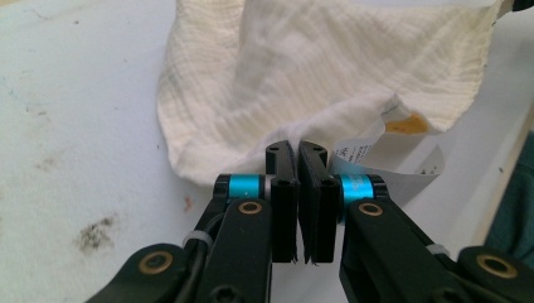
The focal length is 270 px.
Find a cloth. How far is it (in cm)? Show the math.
Pixel: (291, 71)
Edges: (159, 92), (476, 92)
Apparent size = 476 - 159 = 317 px
True size ≈ 23.8 cm
Distance from the camera = focal length * true size / apparent size = 270 * 23.8 / 317 = 20.3 cm
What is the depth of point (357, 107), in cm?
12.6
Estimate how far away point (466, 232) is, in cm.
17.2
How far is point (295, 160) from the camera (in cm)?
10.9
